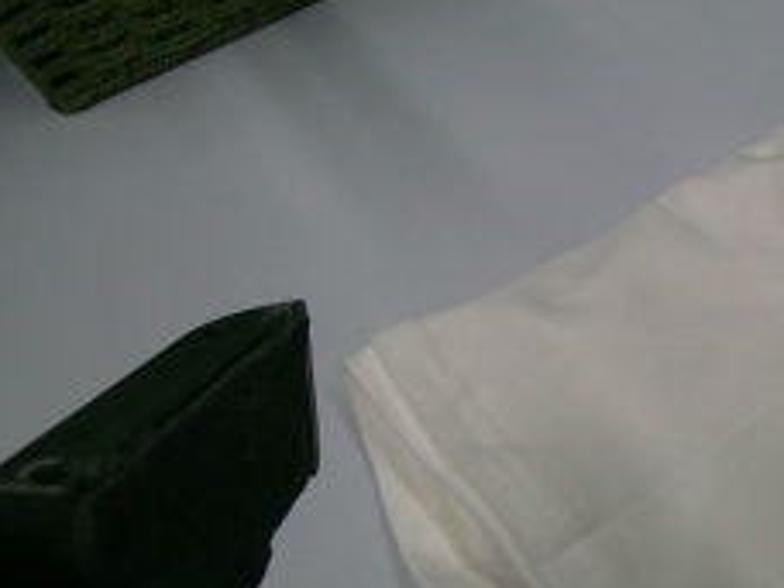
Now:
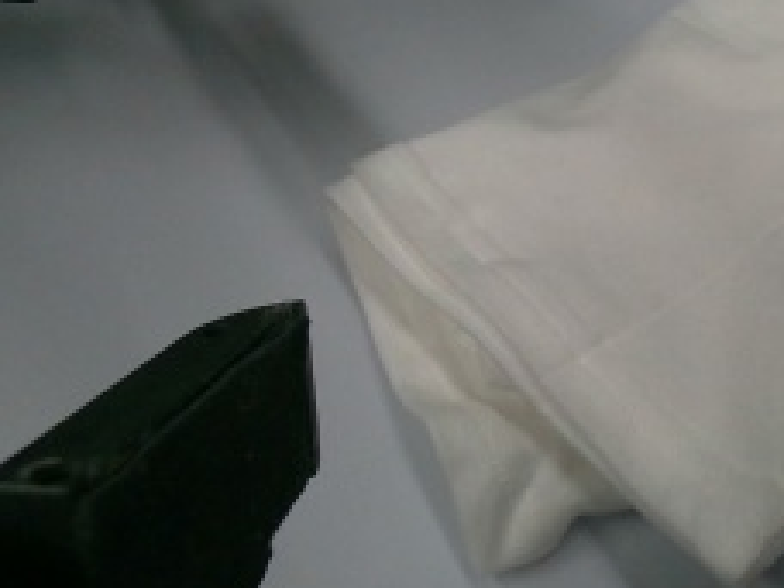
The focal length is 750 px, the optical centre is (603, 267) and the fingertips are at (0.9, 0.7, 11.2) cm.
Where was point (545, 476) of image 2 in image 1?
out of view
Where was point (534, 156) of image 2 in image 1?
[534, 342]
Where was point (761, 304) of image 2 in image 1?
[731, 502]
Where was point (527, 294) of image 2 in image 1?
[526, 481]
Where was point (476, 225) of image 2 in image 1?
[481, 407]
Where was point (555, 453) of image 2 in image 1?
out of view
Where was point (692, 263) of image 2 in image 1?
[672, 457]
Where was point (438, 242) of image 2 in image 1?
[447, 422]
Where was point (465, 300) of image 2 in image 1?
[471, 484]
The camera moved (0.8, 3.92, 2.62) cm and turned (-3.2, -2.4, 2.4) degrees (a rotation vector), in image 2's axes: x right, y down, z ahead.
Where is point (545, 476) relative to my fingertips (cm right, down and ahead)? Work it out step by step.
In image 1: out of view, so can't triangulate
Depth by eye ≈ 16.2 cm
Right of the camera = (x - centre x) · depth / focal length = (545 - 603) · 16.2 / 750 = -1.3 cm
Down from the camera = (y - centre y) · depth / focal length = (476 - 267) · 16.2 / 750 = 4.5 cm
From the fingertips = (right, down, depth) - fingertips = (-1.3, 4.5, 16.2) - (0.9, 0.7, 11.2) = (-2.2, 3.8, 5.0) cm
Would the fingertips close on that exact spot? no
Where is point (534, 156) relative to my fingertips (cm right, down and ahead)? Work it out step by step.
In image 1: (534, 342)
Lens distortion: small
Without the rotation = (534, 342) rotated by (3.2, 2.4, -2.4) degrees = (568, 302)
Shift in y = 302 - 156 = 146 px
Pixels from centre = 302 - 267 = 35 px
Depth = (focal length · move down - pixels from centre · move ahead) / shift = (750 · 3.92 - 35 · 2.62) / 146 = (2940 - 91.7) / 146 = 2848.3 / 146 = 19.5 cm
Right of the camera = (x - centre x) · depth / focal length = (534 - 603) · 19.5 / 750 = -1.8 cm
Down from the camera = (y - centre y) · depth / focal length = (156 - 267) · 19.5 / 750 = -2.9 cm
From the fingertips = (right, down, depth) - fingertips = (-1.8, -2.9, 19.5) - (0.9, 0.7, 11.2) = (-2.7, -3.6, 8.3) cm
Would the fingertips close on that exact spot? no
